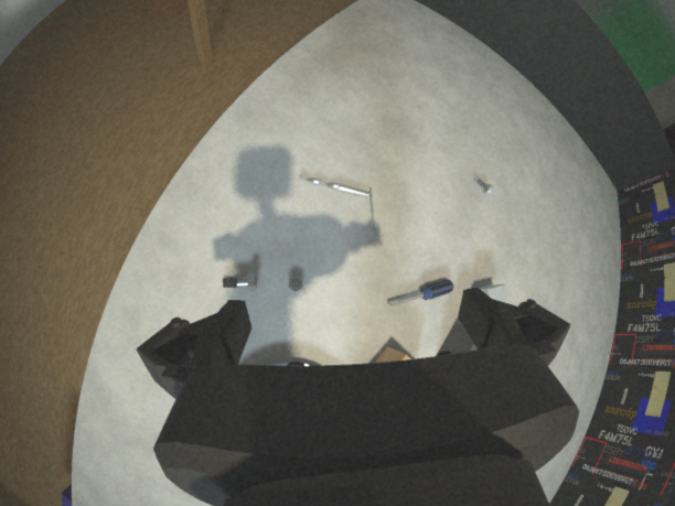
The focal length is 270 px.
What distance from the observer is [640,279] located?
429mm

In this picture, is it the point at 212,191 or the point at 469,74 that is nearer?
the point at 212,191

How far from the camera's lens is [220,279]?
0.28 m

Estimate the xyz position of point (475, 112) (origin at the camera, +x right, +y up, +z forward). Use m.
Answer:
(0.275, 0.281, 0.429)

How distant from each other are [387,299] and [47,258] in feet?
4.85

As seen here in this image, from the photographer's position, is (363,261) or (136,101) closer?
(363,261)

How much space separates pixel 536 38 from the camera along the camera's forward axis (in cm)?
40.2

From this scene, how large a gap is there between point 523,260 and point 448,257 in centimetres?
17.6

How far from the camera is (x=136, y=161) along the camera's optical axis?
2.920 ft

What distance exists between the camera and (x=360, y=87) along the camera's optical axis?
374mm

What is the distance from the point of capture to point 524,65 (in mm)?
504

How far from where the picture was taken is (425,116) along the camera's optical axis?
39.2 cm

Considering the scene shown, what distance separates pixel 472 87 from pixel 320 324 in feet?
1.84

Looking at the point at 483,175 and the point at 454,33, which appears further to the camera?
the point at 454,33

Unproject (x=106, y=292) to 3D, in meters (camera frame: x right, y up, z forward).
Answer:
(-0.938, -0.158, 0.783)

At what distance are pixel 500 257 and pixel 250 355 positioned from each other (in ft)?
1.29

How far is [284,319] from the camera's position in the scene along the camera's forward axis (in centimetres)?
29.3
